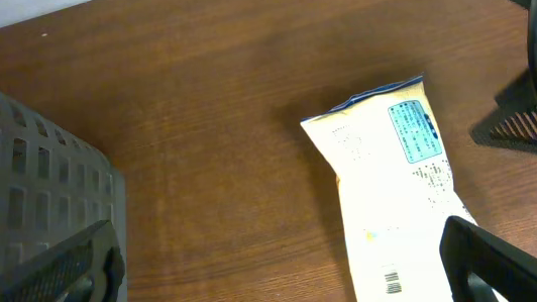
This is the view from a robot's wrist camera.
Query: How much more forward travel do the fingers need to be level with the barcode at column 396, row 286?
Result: 13.3cm
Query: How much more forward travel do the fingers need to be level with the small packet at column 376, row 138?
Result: 21.1cm
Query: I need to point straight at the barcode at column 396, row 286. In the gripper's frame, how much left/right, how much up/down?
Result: right 10.7cm, down 19.8cm
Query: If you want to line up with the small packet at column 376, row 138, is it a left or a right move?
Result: right
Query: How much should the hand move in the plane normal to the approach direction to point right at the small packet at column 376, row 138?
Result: right 9.3cm, down 8.5cm
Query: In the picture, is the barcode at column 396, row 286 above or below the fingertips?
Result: below
